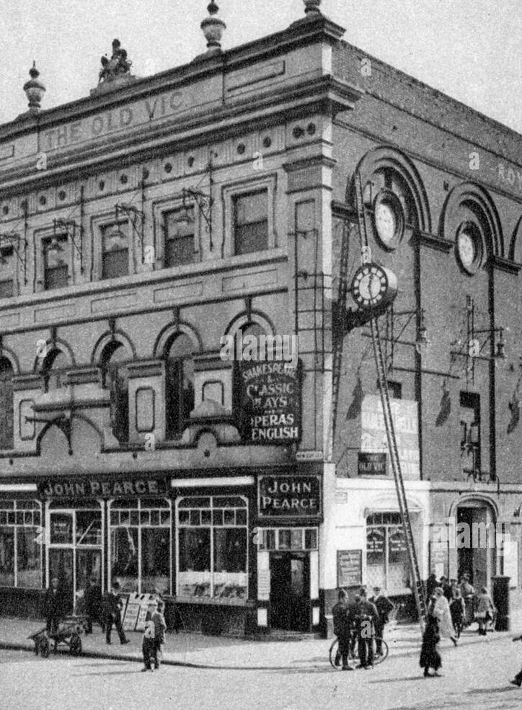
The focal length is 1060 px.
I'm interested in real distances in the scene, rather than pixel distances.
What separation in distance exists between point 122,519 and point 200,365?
4962 mm

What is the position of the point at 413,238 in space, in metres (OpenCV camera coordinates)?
(4.26, -3.26, 29.82)

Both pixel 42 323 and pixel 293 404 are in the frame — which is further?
pixel 42 323

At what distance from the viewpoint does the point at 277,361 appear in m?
26.2

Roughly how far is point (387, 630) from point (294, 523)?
3.91m

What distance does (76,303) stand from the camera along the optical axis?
103 ft

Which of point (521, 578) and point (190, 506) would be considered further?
point (521, 578)

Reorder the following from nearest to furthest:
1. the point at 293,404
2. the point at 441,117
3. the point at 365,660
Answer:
the point at 365,660 < the point at 293,404 < the point at 441,117

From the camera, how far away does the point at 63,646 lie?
24.6m

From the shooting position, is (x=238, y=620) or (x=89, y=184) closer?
(x=238, y=620)

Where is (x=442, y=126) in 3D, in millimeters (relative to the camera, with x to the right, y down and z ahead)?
(5255, -6620, 31024)

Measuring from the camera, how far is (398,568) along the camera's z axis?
28.1 m

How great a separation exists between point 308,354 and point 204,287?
3874 mm

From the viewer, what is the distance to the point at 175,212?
2934 cm

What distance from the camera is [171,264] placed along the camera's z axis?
29.4 metres

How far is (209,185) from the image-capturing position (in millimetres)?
28405

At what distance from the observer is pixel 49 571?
102 ft

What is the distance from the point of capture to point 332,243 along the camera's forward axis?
1042 inches

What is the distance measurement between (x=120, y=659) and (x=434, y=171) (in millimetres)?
16332

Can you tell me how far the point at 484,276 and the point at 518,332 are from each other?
2547 millimetres

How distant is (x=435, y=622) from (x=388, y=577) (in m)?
7.93

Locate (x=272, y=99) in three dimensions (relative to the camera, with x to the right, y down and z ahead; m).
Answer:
(0.28, -6.39, 26.75)

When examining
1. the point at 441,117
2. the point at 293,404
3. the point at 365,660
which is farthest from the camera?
the point at 441,117
